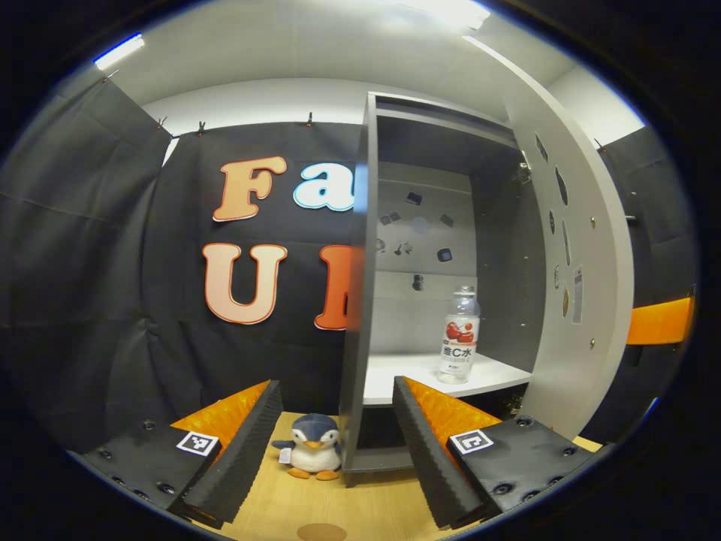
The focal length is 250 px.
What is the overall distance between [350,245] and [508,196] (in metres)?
0.586

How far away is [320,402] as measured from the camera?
836 millimetres

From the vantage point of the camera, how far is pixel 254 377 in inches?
32.43

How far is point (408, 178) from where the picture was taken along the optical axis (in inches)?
27.67

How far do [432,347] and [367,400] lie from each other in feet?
1.261

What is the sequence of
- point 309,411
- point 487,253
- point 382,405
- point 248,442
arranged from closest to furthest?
point 248,442, point 382,405, point 487,253, point 309,411

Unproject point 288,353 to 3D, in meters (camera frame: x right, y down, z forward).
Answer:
(-0.274, 0.365, 0.844)

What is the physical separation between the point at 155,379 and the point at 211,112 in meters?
1.588

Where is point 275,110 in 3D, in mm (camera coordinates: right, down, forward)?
(-411, -950, 928)

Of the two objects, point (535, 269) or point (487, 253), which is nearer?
point (535, 269)

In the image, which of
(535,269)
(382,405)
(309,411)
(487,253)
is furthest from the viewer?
(309,411)

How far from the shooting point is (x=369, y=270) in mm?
334

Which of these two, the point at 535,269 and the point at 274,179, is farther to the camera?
the point at 274,179

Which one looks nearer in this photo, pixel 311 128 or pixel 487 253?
pixel 487 253

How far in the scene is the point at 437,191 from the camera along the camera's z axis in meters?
0.710

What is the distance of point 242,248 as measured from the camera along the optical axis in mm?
853

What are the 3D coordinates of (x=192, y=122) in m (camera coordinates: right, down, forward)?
(-0.908, -0.973, 0.849)

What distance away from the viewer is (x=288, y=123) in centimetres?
93.4

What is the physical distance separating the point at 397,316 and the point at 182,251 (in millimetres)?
891

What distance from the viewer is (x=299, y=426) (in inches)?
16.74

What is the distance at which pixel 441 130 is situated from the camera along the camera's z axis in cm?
42.9

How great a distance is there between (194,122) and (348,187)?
3.365 ft

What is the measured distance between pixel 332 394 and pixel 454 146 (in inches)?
41.14
